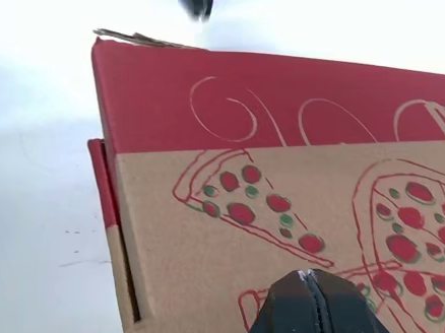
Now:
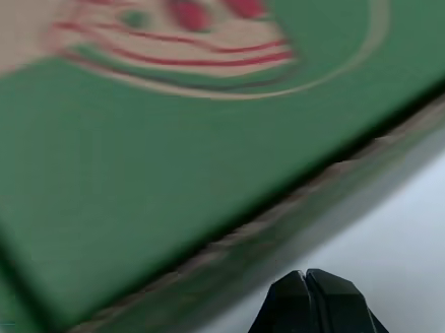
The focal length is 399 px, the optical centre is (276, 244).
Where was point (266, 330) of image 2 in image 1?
on the gripper
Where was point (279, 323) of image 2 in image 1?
on the gripper
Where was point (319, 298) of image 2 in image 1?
on the gripper
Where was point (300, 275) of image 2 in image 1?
on the gripper
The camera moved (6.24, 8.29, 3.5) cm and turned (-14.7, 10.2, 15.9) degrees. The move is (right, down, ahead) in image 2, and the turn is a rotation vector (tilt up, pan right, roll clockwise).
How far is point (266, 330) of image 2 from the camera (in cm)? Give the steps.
In image 1: it moves with the camera, so can't triangulate
Depth ≈ 7.0 cm
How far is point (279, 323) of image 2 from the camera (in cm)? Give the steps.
In image 1: it moves with the camera, so can't triangulate
Depth ≈ 6.9 cm
